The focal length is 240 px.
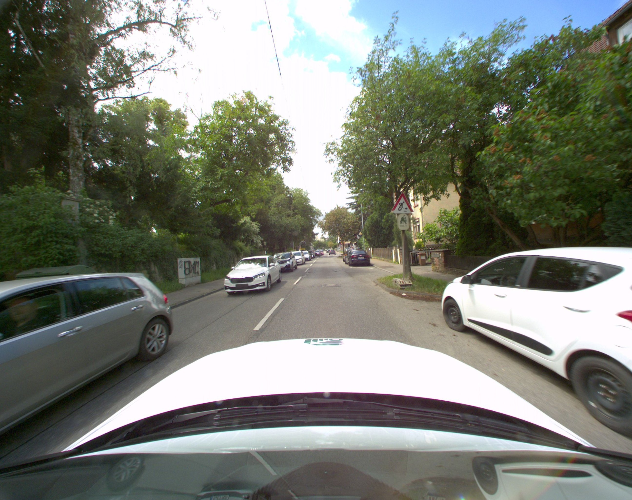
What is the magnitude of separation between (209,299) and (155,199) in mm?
7982

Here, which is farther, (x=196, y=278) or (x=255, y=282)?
(x=196, y=278)

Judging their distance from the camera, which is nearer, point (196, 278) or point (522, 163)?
point (522, 163)

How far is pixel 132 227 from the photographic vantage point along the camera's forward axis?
11952 millimetres

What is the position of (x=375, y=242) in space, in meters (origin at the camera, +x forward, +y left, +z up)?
(28.85, -6.76, 0.72)

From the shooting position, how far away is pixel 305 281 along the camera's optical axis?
11700mm

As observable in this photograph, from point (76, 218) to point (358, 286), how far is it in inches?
397

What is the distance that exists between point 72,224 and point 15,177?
5.92 metres

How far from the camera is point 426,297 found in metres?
6.97

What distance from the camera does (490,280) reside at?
3694 millimetres

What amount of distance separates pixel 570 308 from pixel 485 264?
145 centimetres

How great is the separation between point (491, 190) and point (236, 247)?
78.5 ft

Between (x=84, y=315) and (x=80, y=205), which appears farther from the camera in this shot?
(x=80, y=205)

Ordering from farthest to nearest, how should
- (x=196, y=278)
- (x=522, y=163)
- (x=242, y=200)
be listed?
1. (x=242, y=200)
2. (x=196, y=278)
3. (x=522, y=163)

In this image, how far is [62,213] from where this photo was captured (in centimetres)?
755

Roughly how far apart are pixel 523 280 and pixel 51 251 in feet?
38.5

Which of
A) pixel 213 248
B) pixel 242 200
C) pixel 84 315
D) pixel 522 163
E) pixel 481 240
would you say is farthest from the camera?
pixel 242 200

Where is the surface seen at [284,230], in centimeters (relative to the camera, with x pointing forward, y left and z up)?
(4036, 621, 313)

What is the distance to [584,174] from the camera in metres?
4.26

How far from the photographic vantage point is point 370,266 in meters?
19.7

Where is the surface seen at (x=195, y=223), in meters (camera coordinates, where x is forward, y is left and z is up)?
(13.19, 6.98, 1.40)

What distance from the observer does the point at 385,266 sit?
60.3 feet

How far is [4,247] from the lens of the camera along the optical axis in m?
7.20
